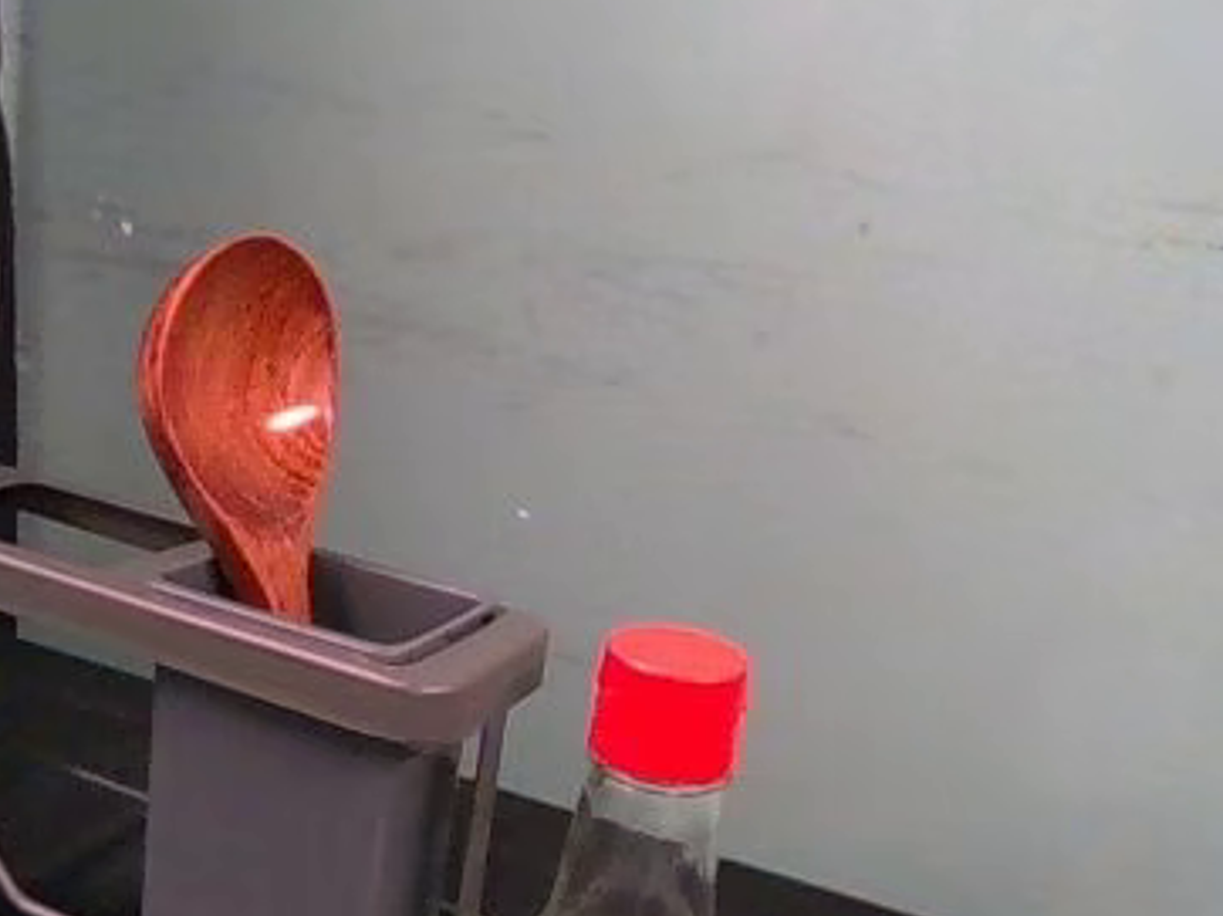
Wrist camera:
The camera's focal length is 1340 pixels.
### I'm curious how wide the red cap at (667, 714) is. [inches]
About 1.1 in.

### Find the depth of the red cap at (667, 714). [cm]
It's about 24.8 cm away.

